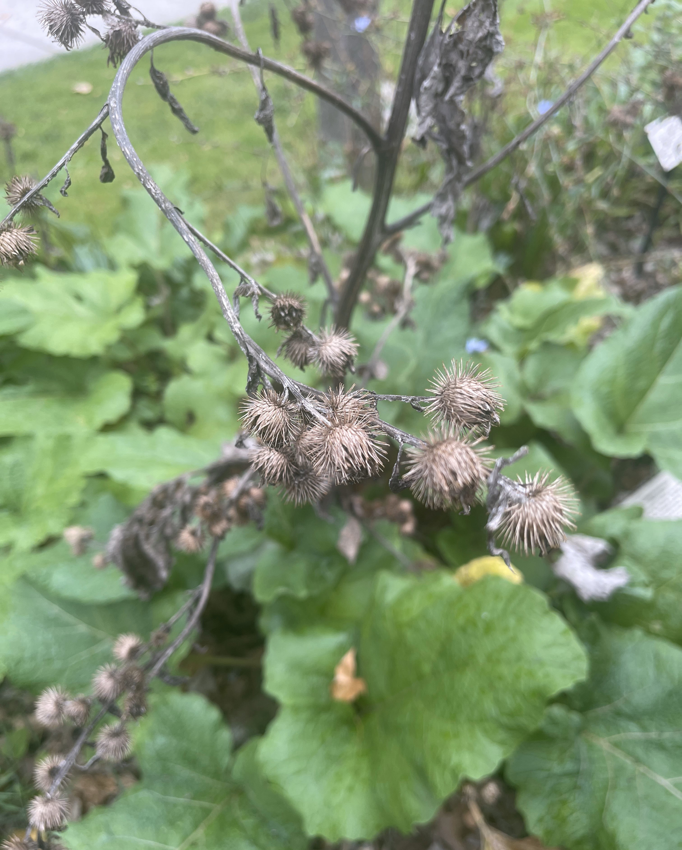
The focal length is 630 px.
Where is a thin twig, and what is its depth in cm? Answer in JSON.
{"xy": [194, 612], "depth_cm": 36.4}
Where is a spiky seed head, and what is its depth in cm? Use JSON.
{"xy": [447, 470], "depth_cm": 21.1}
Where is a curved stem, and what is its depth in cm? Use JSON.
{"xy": [258, 62], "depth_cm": 30.7}
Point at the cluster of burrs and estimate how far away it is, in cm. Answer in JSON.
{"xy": [428, 459], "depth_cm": 21.7}
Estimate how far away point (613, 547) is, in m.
0.495
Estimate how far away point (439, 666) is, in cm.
39.2
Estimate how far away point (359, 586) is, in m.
0.497
